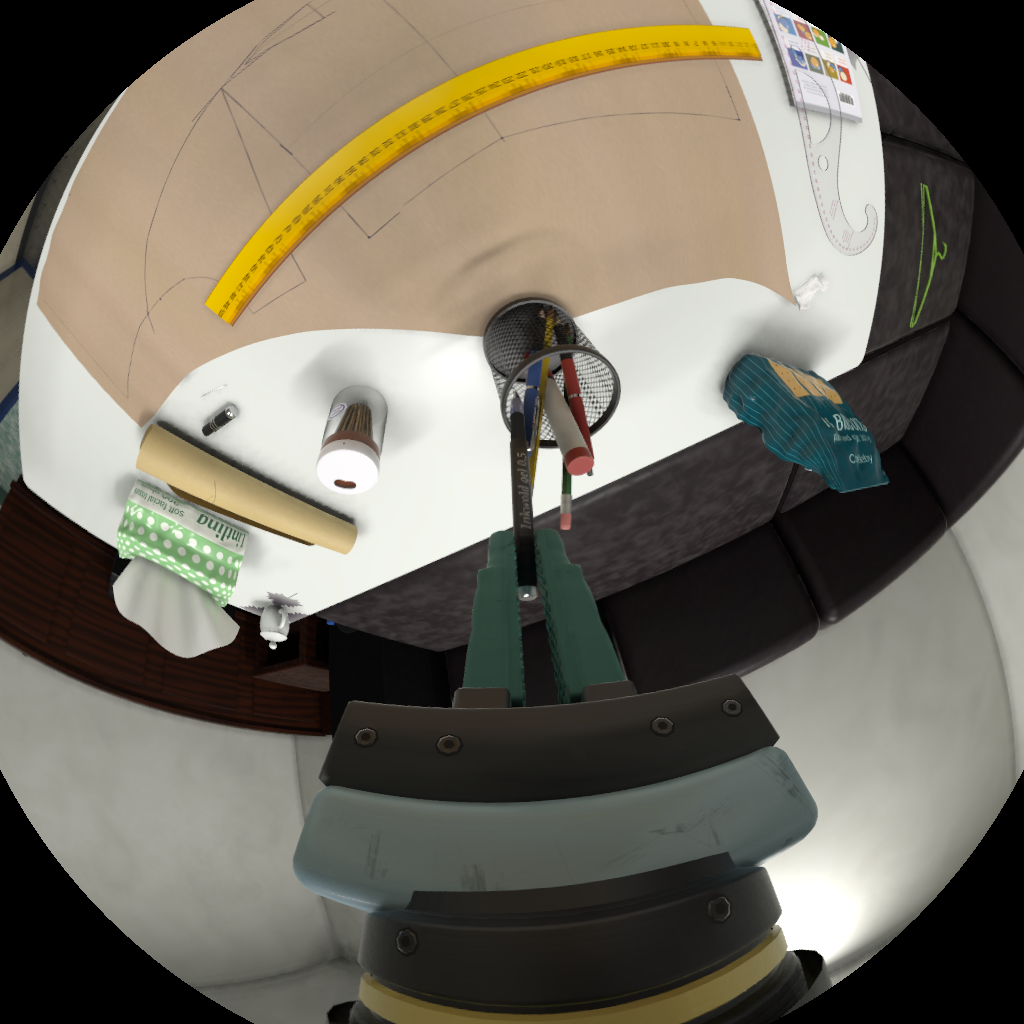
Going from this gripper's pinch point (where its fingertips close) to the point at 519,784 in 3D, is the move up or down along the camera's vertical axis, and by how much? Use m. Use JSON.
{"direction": "down", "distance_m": 0.025}

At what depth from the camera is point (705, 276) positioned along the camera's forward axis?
23.1 centimetres

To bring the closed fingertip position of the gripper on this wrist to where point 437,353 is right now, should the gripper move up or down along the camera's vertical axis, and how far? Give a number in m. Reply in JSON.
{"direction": "up", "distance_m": 0.150}

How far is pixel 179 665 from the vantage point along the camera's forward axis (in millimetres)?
1009

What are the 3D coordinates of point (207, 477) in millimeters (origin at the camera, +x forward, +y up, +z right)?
(256, 35, -312)

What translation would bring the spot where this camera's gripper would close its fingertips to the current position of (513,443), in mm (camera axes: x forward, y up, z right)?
(28, 56, -5)

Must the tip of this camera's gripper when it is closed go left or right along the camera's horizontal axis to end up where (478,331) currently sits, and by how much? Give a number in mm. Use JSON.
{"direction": "left", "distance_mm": 34}

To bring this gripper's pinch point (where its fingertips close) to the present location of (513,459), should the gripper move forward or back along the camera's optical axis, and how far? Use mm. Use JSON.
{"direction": "forward", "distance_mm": 23}

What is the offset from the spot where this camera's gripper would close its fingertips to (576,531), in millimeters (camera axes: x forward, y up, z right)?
(531, -24, 126)

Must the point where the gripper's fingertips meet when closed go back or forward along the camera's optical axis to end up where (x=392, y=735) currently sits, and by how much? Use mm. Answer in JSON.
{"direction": "back", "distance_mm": 118}

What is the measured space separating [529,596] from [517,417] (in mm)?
109

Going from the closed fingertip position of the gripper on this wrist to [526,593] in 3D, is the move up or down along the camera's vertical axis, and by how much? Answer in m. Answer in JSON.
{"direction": "down", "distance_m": 0.020}

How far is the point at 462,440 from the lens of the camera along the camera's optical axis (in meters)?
0.352

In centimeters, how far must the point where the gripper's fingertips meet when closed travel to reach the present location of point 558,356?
20.0

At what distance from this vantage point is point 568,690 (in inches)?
2.87

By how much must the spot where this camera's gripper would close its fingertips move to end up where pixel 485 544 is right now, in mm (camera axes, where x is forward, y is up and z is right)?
(513, -48, -59)

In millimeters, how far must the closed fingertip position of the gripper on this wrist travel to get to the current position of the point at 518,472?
41

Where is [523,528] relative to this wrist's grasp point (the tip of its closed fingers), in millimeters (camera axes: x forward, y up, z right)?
(1, 8, -1)
